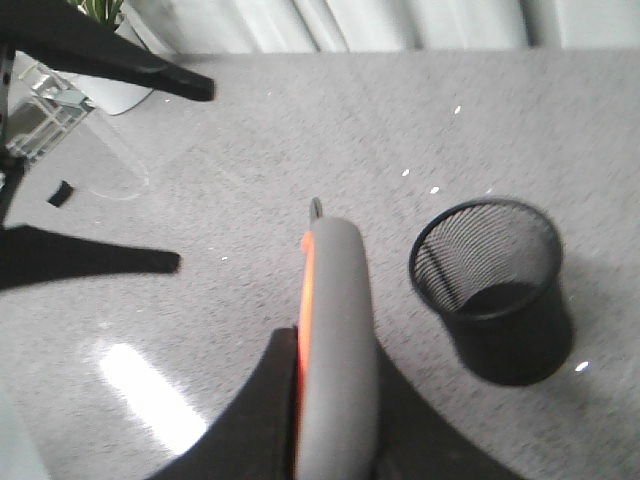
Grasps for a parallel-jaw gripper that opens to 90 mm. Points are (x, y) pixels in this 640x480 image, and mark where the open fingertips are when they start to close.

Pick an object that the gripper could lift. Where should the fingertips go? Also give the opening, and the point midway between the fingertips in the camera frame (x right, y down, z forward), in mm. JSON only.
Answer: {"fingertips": [[511, 286], [609, 315]], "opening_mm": 55, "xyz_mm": [136, 41, 286]}

